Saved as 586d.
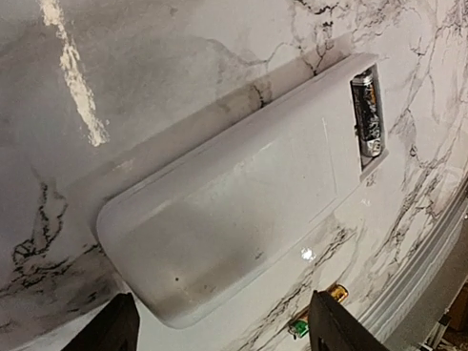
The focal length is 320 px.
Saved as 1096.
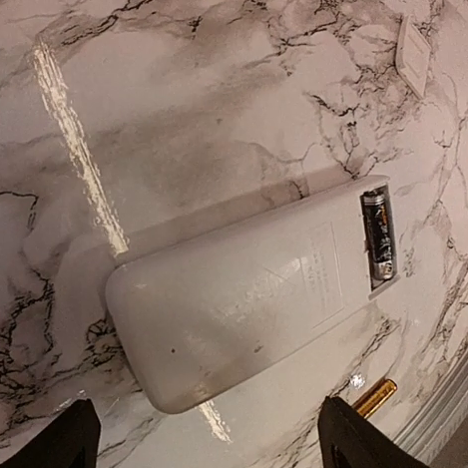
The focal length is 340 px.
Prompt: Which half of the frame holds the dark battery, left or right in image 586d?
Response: Right.

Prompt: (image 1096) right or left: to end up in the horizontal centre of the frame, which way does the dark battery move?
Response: Left.

